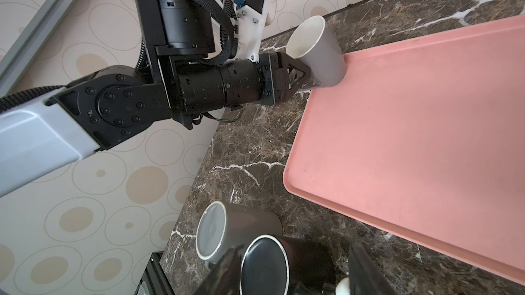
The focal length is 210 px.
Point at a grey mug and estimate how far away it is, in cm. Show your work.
Position in the image: (211, 231)
Edge pixels: (221, 201), (242, 245)
Size in the image = √((242 − 221)² + (245 − 201)²) = 49 px
Actual size ≈ 6.6 cm
Depth = focal length × actual size ÷ size in the image = 210 × 6.6 ÷ 49 = 28.3 cm
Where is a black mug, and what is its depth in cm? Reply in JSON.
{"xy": [263, 279], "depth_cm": 23.5}
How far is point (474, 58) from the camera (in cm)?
26.6
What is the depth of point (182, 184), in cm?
67.9
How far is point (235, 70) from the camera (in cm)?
26.4
